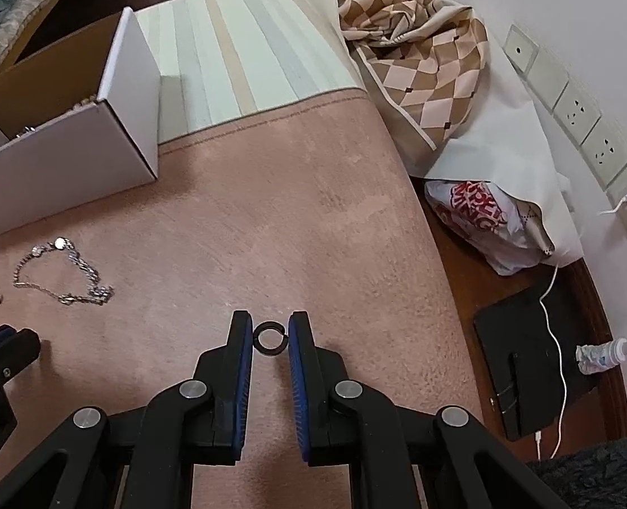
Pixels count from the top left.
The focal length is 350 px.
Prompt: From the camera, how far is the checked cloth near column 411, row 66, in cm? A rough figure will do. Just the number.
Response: 59

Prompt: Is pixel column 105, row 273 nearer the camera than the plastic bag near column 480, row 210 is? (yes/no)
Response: yes

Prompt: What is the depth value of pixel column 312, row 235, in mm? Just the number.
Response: 177

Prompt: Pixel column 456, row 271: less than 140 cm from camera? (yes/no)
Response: yes

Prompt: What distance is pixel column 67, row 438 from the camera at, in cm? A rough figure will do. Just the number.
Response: 5

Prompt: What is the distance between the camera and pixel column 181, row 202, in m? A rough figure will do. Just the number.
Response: 0.19

